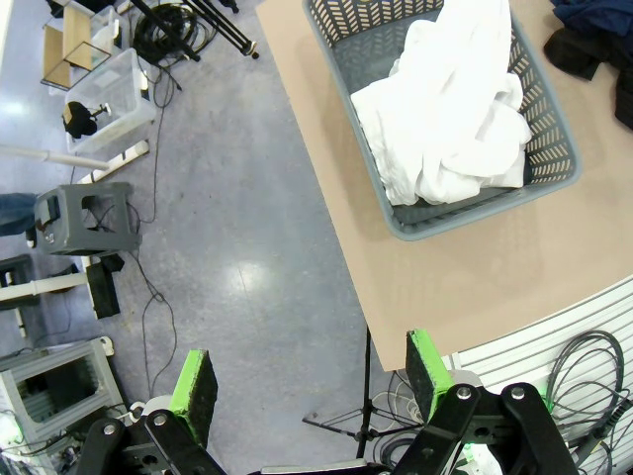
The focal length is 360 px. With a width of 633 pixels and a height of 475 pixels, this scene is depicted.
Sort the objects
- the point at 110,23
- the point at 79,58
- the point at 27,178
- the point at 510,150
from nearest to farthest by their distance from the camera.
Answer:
the point at 510,150
the point at 79,58
the point at 110,23
the point at 27,178

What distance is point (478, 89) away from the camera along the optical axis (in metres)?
0.318

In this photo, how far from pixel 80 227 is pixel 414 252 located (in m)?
1.349

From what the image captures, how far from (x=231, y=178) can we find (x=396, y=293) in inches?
44.44

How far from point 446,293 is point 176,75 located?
158.6 cm

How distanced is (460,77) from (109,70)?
1790mm

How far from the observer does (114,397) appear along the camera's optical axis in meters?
1.517

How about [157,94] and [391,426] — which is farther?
[157,94]

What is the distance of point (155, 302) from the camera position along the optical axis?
62.26 inches

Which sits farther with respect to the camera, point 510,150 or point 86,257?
point 86,257

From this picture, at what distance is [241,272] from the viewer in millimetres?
1463

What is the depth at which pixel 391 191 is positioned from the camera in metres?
0.412

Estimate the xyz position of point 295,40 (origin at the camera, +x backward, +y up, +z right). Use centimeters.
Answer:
(-47.5, 29.7, -3.0)

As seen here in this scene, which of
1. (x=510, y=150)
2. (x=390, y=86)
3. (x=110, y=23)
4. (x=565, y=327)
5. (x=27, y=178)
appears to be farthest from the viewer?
(x=27, y=178)

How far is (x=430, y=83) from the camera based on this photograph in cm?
32.4

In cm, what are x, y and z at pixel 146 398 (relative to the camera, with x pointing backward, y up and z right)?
(-164.5, -85.2, -90.7)

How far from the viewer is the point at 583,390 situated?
528 millimetres

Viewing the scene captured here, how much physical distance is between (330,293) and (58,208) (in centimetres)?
117.7

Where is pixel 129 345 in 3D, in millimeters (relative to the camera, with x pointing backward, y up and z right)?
(-1648, -557, -979)

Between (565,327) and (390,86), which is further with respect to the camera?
(565,327)

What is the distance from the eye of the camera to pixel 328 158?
0.476 metres

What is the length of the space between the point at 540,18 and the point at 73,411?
209.8 centimetres

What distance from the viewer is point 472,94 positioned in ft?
1.049
